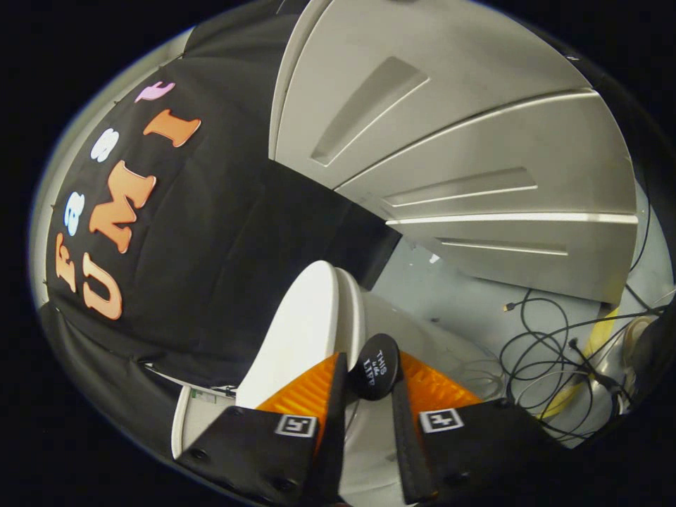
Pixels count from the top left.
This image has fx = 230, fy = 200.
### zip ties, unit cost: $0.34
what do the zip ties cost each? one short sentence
The zip ties cost $0.34 each.

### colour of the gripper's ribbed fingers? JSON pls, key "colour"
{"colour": "orange"}

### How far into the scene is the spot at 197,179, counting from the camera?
Approximately 78.8 centimeters.

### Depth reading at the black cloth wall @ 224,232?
About 87.0 centimeters from the camera.

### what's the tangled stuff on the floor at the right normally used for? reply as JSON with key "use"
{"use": "carrying power or data"}

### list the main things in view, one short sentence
I can see black cloth with cut-out letters, light grey panels, a smooth white object, a round black item with white text, and cables on the floor.

